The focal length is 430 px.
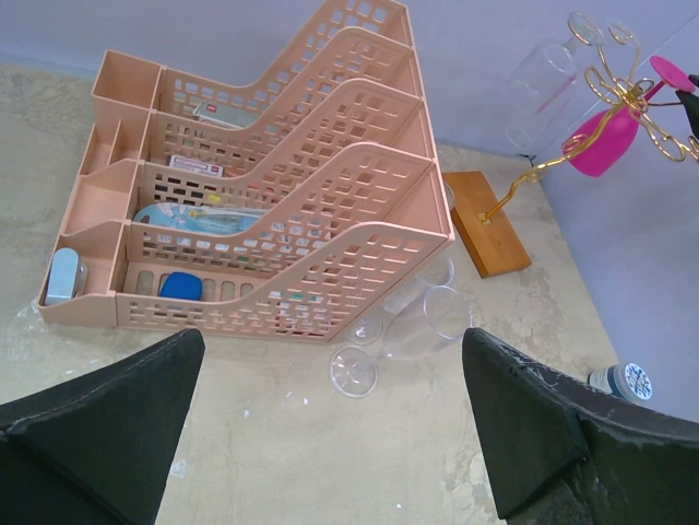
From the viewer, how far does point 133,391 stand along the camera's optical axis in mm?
100

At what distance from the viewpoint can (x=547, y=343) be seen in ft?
2.41

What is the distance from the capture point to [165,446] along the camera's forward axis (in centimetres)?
11.7

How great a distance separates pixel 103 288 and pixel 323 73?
1.118ft

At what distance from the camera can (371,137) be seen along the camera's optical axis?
0.46m

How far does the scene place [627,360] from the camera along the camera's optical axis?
2.656 feet

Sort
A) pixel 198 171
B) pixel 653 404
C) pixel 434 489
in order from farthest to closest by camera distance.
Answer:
1. pixel 653 404
2. pixel 198 171
3. pixel 434 489

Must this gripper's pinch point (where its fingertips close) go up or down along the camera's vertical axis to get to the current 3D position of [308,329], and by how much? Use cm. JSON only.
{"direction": "down", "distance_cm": 5.1}

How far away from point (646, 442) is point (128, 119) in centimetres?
58.6

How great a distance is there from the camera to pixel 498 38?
704 millimetres

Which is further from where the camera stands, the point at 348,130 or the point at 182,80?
the point at 182,80

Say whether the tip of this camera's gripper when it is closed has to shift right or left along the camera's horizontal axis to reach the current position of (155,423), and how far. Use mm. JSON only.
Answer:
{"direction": "left", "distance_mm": 45}

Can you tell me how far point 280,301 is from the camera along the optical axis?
1.410ft

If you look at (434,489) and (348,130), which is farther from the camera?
(434,489)

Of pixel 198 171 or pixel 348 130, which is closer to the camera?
pixel 348 130

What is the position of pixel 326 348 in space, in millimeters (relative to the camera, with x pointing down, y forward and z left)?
(107, 556, 38)

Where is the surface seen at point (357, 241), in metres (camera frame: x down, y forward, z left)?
(-0.020, 0.336, -0.002)

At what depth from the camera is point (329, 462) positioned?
491 millimetres

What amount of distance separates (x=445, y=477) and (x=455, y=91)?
0.65m

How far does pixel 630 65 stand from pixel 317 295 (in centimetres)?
81.0

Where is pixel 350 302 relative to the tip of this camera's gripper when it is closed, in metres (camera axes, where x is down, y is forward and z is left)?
(0.013, 0.300, -0.003)

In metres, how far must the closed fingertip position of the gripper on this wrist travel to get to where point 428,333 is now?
0.25

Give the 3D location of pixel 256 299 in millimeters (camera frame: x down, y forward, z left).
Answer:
(32, 420, 98)

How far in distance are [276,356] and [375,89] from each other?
0.33 metres

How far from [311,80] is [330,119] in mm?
82

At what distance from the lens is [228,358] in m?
0.50

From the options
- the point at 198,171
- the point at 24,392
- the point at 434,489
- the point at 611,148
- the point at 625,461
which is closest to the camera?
the point at 625,461
